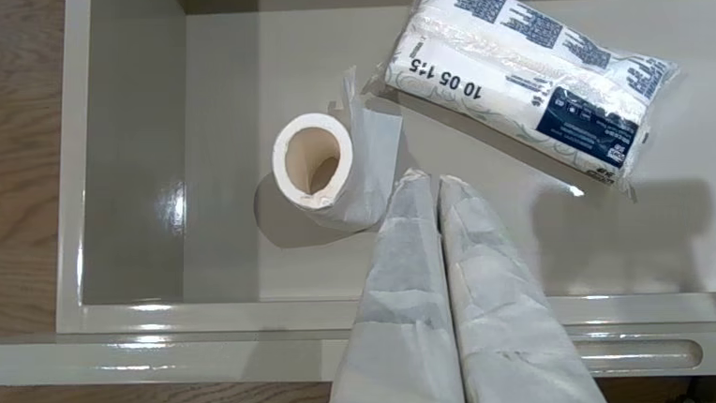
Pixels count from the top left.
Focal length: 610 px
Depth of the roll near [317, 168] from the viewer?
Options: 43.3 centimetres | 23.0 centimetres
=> 43.3 centimetres
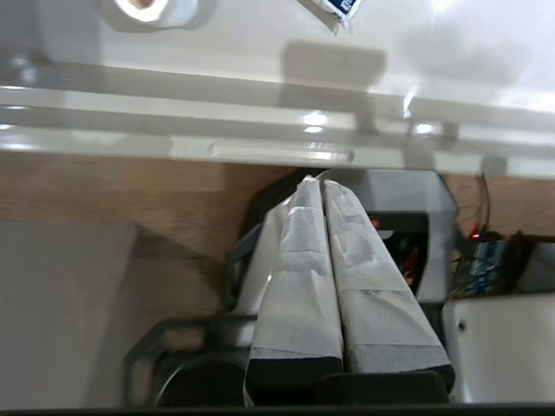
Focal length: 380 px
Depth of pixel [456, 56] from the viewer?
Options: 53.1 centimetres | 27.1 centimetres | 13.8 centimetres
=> 53.1 centimetres
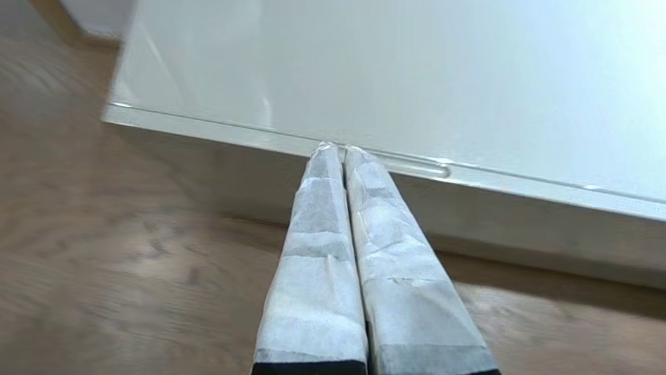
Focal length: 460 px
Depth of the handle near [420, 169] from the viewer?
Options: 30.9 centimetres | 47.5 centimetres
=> 47.5 centimetres
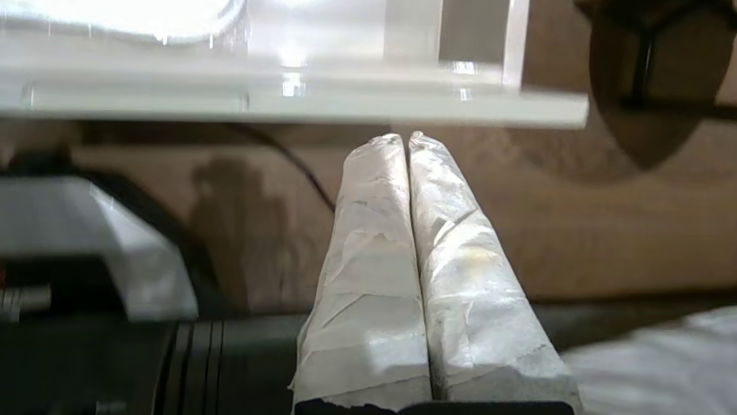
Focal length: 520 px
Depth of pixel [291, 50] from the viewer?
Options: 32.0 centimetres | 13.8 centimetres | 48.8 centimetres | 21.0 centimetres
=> 48.8 centimetres
